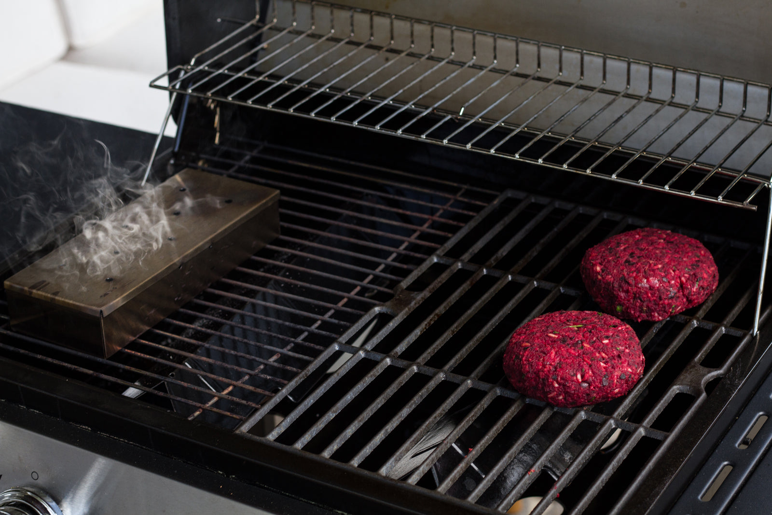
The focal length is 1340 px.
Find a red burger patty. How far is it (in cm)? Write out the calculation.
Position in the image: (573, 357)
Edges: (504, 359), (641, 356)
Size in the image = √((641 − 504)² + (359 − 356)²) = 137 px
Actual size ≈ 10.3 cm
Distance from the camera = focal length × actual size ÷ size in the image = 1340 × 10.3 ÷ 137 = 100.7 cm
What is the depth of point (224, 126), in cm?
131.4
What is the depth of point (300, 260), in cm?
116.7
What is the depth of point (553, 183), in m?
1.235
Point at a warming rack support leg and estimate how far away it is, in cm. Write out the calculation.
Position in the image: (158, 142)
Edges: (144, 184), (172, 96)
Size in the image = √((172 − 144)² + (184 − 96)²) = 92 px
Actual size ≈ 8.5 cm
Distance from the camera = focal length × actual size ÷ size in the image = 1340 × 8.5 ÷ 92 = 123.8 cm
